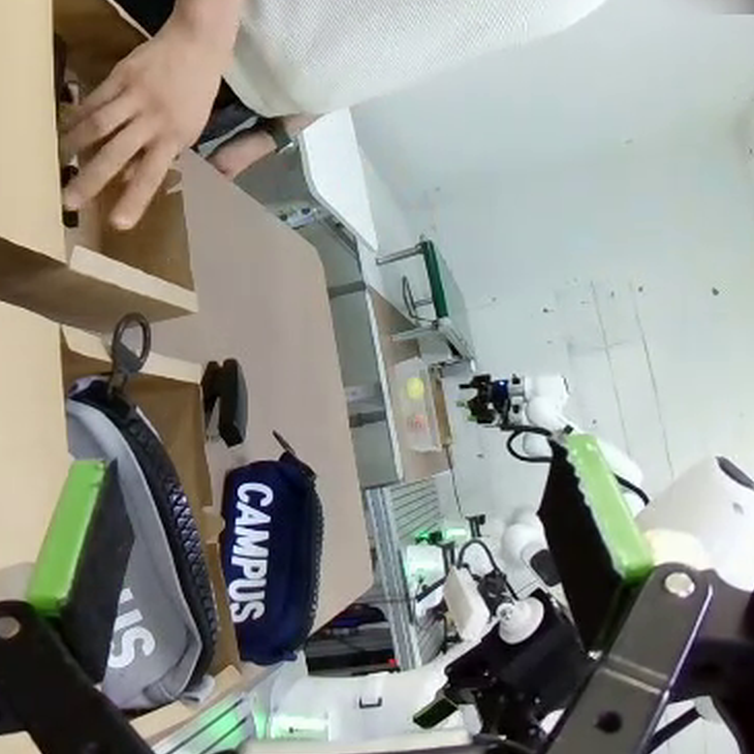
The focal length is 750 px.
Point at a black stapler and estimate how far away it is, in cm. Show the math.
Pixel: (226, 399)
Opposite edges: (221, 362), (229, 447)
Size in pixels = sqrt((229 - 221)**2 + (447 - 362)**2) = 85 px
True size ~ 8.9 cm
Distance from the camera = focal length * true size / size in pixels = 750 * 8.9 / 85 = 78.5 cm
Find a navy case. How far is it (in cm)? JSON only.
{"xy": [257, 536], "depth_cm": 73.2}
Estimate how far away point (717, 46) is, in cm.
296.1
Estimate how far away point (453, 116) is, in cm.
347.0
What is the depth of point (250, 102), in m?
1.00
